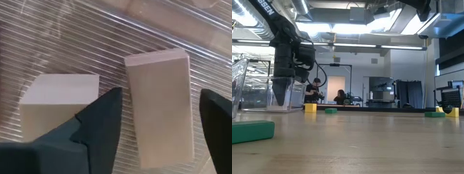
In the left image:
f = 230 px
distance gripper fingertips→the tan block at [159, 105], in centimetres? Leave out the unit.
0.4

